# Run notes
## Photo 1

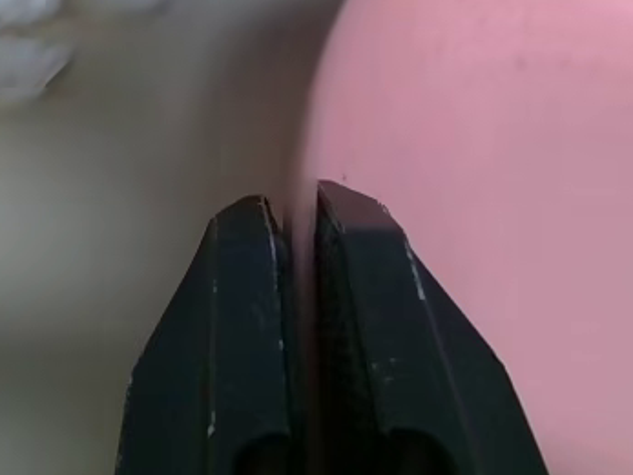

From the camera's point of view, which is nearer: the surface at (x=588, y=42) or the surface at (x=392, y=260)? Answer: The surface at (x=392, y=260)
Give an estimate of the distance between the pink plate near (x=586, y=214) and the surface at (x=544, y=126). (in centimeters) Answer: 1.9 cm
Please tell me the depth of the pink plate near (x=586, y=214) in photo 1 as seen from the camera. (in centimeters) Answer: 14.9 cm
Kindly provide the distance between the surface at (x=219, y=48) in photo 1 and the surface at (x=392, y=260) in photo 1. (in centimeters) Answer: 7.7 cm
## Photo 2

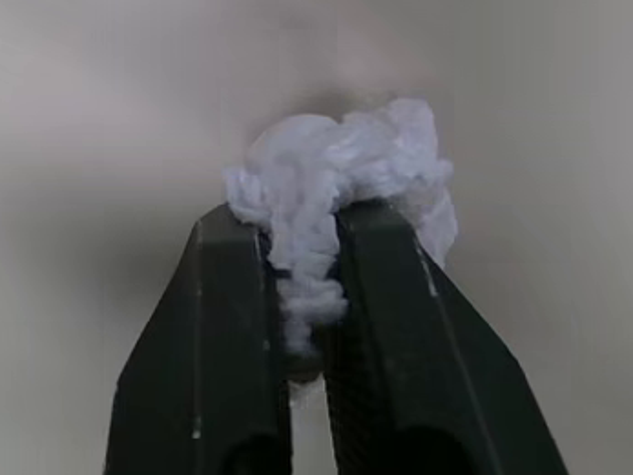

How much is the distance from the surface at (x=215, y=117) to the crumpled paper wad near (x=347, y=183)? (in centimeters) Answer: 3.3 cm
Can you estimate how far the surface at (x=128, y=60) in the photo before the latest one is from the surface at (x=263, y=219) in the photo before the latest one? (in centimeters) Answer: 6.3 cm
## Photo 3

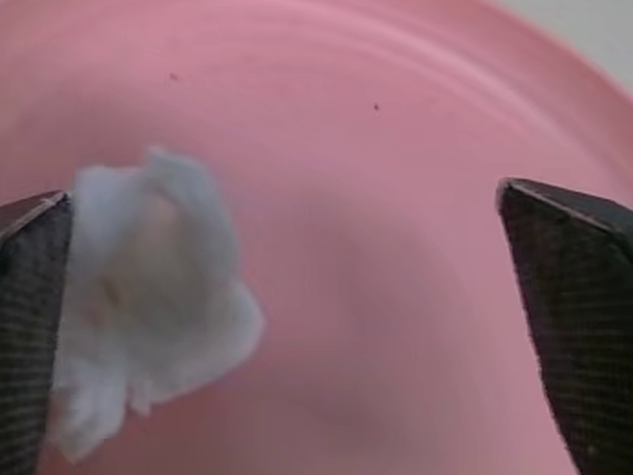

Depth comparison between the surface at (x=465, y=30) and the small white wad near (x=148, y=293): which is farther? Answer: The surface at (x=465, y=30)
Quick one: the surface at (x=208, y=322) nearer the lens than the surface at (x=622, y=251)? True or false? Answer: False
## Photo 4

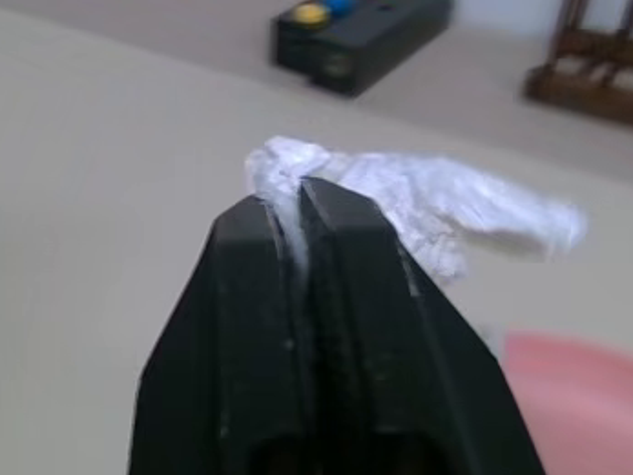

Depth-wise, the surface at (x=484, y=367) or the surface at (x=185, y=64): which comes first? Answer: The surface at (x=484, y=367)
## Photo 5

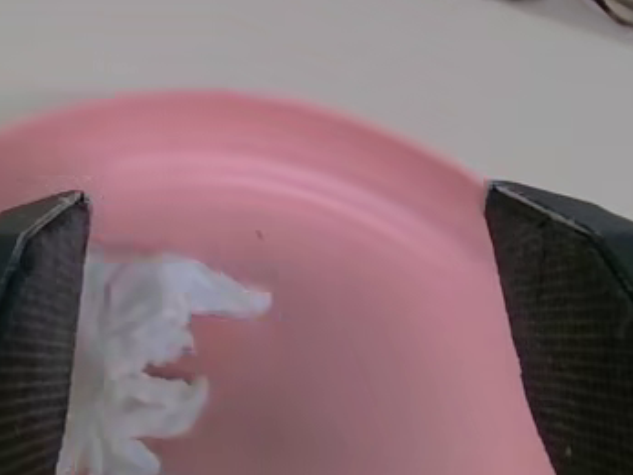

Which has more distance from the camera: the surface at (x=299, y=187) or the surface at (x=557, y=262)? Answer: The surface at (x=299, y=187)
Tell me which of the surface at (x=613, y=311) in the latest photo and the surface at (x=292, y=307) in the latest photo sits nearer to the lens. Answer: The surface at (x=613, y=311) in the latest photo
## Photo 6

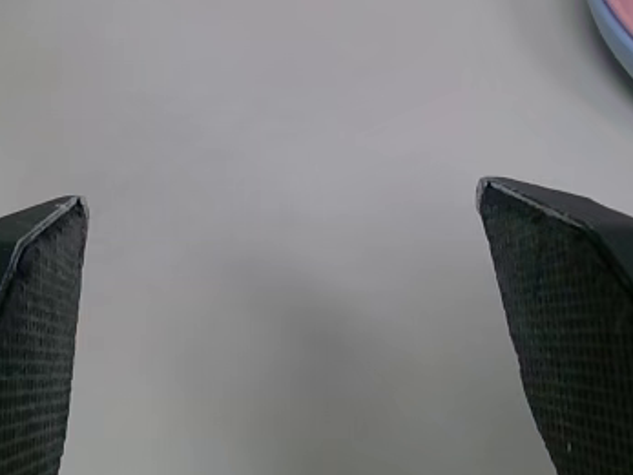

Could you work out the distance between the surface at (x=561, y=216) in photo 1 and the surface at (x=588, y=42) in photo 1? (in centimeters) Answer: 4.5 cm
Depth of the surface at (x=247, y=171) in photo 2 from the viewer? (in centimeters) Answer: 9.1 cm
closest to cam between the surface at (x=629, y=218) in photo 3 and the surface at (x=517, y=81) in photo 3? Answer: The surface at (x=629, y=218) in photo 3
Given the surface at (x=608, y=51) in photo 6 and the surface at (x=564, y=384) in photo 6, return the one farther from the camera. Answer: The surface at (x=608, y=51) in photo 6
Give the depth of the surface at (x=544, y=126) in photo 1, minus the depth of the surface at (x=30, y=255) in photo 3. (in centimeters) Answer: 7.4 cm
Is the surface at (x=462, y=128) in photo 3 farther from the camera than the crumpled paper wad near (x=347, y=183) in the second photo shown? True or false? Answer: True
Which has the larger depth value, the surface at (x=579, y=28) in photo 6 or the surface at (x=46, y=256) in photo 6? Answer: The surface at (x=579, y=28) in photo 6
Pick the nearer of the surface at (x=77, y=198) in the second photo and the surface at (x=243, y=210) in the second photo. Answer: The surface at (x=243, y=210) in the second photo
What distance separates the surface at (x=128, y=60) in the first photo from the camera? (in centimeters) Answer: 12.8 cm
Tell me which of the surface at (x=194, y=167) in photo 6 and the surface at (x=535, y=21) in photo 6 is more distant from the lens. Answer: The surface at (x=535, y=21) in photo 6
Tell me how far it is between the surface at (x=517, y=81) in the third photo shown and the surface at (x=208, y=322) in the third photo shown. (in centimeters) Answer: 12.7 cm
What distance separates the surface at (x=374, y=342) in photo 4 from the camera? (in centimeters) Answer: 6.7 cm
